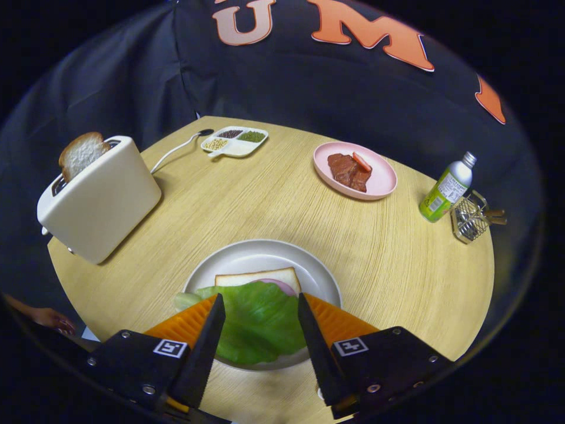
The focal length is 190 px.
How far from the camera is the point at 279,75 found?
0.525 meters

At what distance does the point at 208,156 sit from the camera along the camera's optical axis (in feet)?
1.476

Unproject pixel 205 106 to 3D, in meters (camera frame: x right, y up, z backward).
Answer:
(-0.380, 0.638, -0.809)

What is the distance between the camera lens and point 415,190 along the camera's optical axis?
1.315 feet

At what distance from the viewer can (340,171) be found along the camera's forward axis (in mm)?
381

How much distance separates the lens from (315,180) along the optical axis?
39.6 cm

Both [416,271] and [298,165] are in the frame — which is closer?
[416,271]

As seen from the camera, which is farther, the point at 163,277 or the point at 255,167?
the point at 255,167

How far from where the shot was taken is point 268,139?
1.693 ft

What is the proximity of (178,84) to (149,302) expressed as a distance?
103.5 cm

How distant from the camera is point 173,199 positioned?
1.139 feet

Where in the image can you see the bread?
(259, 277)

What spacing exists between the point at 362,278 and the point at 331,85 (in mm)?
600

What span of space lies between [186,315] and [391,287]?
11.09 inches

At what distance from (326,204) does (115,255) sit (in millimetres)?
418

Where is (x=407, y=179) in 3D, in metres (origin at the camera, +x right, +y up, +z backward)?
(0.334, 0.100, -0.428)

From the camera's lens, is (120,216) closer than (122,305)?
No

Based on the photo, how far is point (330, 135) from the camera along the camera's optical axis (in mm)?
615
